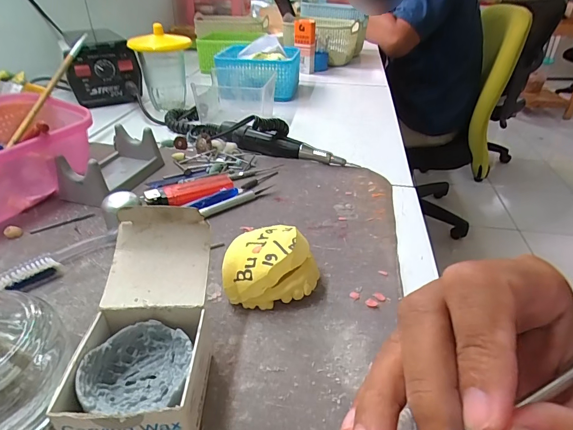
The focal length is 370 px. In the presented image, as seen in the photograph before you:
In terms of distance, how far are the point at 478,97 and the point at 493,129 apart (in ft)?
3.830

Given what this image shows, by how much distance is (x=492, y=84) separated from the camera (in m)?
1.161

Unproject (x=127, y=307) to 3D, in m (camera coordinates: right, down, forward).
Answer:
(-0.081, 0.047, 0.190)

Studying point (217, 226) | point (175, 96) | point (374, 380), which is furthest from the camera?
point (175, 96)

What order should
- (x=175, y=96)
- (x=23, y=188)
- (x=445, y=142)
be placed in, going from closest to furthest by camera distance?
(x=23, y=188) → (x=175, y=96) → (x=445, y=142)

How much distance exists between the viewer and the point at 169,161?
0.415 meters

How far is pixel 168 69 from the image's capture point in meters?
0.550

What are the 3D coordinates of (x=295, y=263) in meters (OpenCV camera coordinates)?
(0.006, 0.030, 0.231)

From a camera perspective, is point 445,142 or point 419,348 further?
point 445,142

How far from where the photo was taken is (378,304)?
0.788 ft

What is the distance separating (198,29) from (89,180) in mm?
663

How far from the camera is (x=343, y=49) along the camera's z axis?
853 mm

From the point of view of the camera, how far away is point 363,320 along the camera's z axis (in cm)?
23.0

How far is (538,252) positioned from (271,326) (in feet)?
5.695

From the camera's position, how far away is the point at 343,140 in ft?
3.102

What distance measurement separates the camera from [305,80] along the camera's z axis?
2.415 ft

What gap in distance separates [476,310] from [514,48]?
1.296 m

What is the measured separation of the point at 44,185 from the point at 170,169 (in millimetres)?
118

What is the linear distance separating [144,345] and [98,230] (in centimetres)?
14.8

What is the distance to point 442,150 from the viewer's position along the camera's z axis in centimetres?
133.2

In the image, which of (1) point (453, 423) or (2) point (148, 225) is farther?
(2) point (148, 225)

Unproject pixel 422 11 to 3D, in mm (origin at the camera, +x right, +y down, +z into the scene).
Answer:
(385, -578, 1059)

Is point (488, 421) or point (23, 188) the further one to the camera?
point (23, 188)
